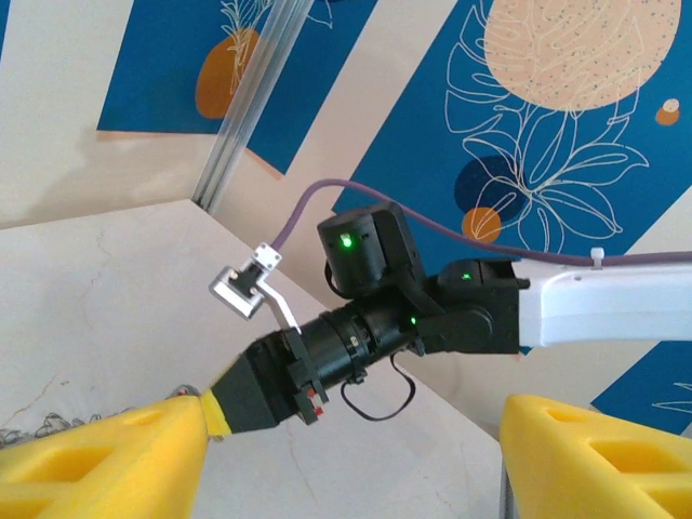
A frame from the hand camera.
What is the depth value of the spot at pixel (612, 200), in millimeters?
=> Roughly 612 mm from the viewpoint.
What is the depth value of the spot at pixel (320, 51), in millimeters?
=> Roughly 717 mm from the viewpoint.
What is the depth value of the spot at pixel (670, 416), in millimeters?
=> Roughly 648 mm from the viewpoint.
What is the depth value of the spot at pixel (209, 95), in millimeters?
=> Roughly 697 mm from the viewpoint.
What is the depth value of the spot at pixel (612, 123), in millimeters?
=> Roughly 591 mm from the viewpoint.
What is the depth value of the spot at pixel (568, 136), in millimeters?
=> Roughly 615 mm from the viewpoint.
